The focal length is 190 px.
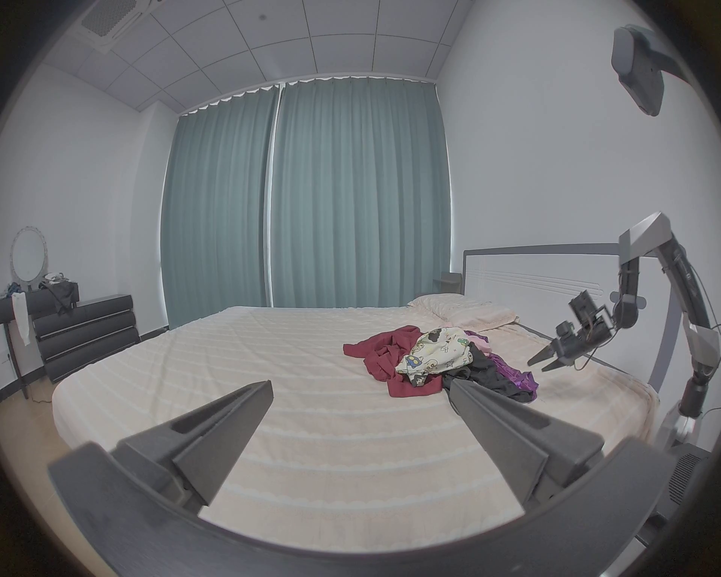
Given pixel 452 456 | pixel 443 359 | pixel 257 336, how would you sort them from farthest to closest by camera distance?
pixel 257 336
pixel 443 359
pixel 452 456

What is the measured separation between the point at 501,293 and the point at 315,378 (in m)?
1.166

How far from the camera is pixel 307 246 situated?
5.911 feet

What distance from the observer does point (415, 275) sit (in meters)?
1.909

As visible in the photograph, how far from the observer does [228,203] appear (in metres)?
1.718

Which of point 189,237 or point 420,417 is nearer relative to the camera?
point 420,417

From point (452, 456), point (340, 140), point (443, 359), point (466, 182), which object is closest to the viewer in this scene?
point (452, 456)

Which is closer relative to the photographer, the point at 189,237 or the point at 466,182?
the point at 466,182

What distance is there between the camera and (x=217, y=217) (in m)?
1.737

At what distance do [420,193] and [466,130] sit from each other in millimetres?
735

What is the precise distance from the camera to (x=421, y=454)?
29.8 cm

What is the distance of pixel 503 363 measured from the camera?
570mm

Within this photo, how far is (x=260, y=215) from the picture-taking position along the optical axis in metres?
1.745

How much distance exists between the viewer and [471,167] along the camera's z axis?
130.8 cm

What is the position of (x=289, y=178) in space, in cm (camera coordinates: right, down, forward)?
(-69.0, -107.7, 170.4)

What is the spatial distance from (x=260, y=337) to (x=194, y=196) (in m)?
2.069

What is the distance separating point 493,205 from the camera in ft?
3.697

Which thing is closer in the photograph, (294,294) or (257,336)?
(257,336)

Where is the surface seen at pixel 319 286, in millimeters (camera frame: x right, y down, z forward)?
(-382, -12, 1859)

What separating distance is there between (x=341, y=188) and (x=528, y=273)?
1650 mm

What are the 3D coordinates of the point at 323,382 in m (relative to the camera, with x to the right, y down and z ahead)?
(-0.112, 0.292, 0.559)

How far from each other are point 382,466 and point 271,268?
186.3 cm

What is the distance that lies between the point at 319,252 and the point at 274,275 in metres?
0.513
